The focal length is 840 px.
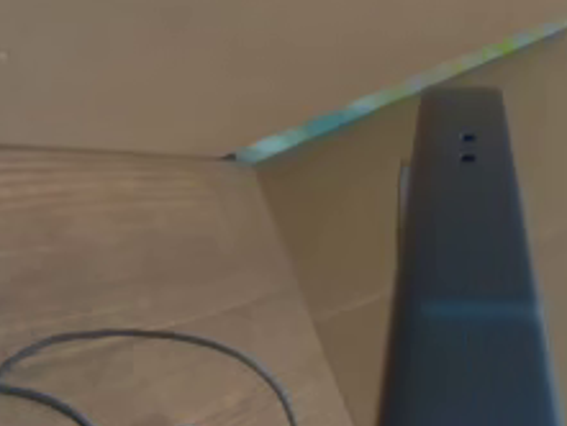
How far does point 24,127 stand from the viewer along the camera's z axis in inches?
26.79

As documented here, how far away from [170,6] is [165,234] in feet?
1.08

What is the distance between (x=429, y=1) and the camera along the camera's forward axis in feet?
2.31

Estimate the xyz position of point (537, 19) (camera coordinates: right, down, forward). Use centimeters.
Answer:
(27.1, -20.9, 86.7)

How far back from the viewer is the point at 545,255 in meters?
0.93

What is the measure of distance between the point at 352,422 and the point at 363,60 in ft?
1.53

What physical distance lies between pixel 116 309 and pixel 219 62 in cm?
22.2

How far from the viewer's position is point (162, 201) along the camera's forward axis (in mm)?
869

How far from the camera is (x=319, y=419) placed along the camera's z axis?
3.168 feet

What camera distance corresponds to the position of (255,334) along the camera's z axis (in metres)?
0.92

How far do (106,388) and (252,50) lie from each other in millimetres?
287

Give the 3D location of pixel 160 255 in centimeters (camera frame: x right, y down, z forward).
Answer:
(-11.0, 4.1, 82.4)

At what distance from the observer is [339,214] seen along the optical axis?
1.04m

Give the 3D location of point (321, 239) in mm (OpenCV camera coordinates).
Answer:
(51, 34, 1052)

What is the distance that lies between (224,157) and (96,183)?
26.1 cm

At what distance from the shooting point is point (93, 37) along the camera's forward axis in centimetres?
56.6

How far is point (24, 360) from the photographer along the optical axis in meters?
0.63

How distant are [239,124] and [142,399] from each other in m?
0.31
